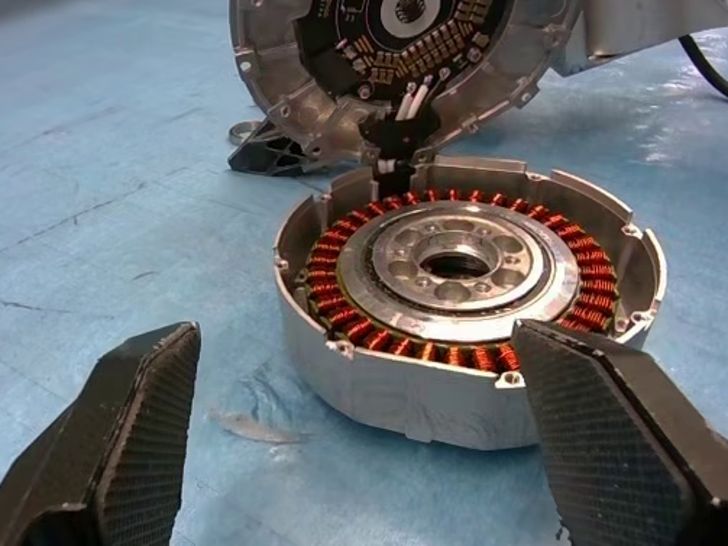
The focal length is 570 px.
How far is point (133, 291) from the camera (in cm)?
17.9
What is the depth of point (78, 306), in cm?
17.4
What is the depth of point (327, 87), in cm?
15.9
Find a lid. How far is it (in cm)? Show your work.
Location: (345, 29)
Edges: (235, 52), (559, 52)
Size in the image = 559 - 235 = 324 px
Actual size ~ 8.8 cm
Depth = focal length * actual size / size in the image = 570 * 8.8 / 324 = 15.5 cm
